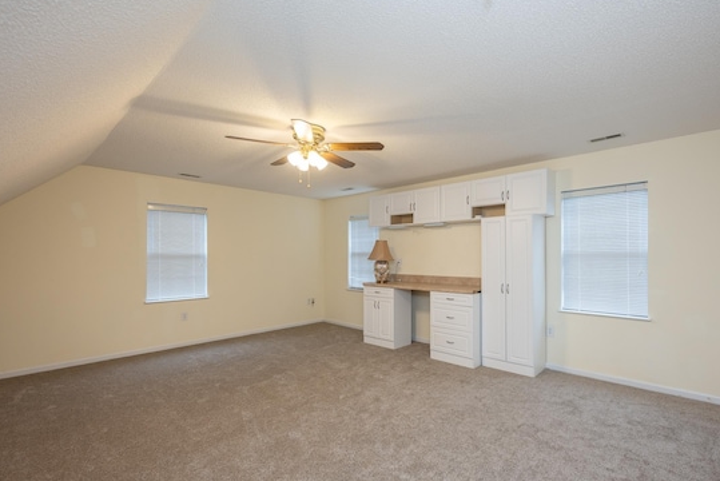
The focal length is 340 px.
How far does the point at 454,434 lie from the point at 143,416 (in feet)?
8.64

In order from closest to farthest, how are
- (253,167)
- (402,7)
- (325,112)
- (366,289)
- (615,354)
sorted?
1. (402,7)
2. (325,112)
3. (615,354)
4. (253,167)
5. (366,289)

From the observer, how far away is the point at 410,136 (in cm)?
329

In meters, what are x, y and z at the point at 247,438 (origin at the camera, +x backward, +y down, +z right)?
(-2.58, 1.51, -0.84)

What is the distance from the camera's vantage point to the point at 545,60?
1984mm

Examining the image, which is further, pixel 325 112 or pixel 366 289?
pixel 366 289

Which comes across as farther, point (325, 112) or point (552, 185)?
point (552, 185)

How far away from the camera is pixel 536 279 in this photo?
377 centimetres

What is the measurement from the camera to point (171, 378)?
3892 mm

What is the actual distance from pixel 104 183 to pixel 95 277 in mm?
1222

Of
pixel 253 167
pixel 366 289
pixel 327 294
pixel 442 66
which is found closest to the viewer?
pixel 442 66

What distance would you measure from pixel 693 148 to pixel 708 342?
1.82 m

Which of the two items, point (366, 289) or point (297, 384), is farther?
point (366, 289)

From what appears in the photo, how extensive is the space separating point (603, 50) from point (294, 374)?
155 inches

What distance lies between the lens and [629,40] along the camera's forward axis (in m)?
1.78

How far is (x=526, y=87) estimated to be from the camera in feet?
7.57

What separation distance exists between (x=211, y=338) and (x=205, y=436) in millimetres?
3123

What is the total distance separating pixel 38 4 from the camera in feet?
3.77

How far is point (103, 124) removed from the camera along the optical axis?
2.90 m

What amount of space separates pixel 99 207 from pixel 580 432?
5.83 m

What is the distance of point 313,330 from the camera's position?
6.18 metres

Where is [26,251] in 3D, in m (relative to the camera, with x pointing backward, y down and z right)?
(-4.23, 0.15, -3.86)

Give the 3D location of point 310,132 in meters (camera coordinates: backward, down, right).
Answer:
(-2.80, -0.85, -0.38)
